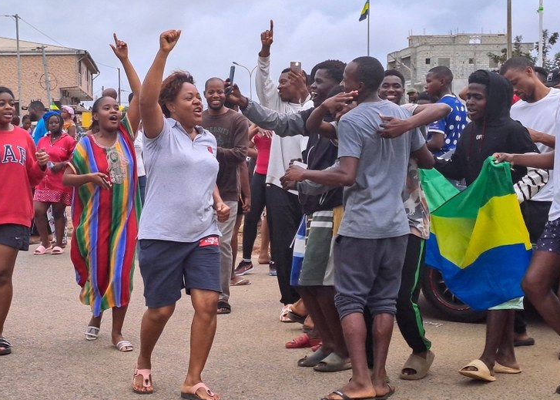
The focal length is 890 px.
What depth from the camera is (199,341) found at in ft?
16.8

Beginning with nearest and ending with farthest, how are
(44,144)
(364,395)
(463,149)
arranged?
(364,395) < (463,149) < (44,144)

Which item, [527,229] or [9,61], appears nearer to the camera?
[527,229]

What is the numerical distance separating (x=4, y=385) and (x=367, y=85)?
2.90 meters

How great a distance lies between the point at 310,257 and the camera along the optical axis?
575cm

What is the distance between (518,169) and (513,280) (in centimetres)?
77

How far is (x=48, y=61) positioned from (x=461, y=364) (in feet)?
212

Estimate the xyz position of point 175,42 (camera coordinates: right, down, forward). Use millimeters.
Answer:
(-588, -886, 4946)

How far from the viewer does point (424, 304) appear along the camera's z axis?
8.32 m

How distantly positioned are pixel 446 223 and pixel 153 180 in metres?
2.02

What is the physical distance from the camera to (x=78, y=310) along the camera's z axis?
8164 millimetres

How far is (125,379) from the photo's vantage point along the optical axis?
5.66 meters

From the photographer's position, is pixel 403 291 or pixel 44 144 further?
pixel 44 144

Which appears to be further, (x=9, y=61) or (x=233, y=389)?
(x=9, y=61)

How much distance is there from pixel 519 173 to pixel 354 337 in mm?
1764

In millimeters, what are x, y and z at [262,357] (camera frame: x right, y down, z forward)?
(-126, 1115, 6299)

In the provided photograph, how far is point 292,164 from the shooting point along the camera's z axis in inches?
212

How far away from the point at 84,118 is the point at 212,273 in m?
12.9

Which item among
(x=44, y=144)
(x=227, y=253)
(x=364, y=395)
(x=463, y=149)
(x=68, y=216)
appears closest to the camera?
(x=364, y=395)

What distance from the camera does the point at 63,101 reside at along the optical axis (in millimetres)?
67823

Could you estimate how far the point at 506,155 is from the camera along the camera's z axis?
17.8 ft

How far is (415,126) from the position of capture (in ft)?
16.9

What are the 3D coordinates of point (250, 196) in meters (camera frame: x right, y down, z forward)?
(-0.31, -0.03, 9.37)
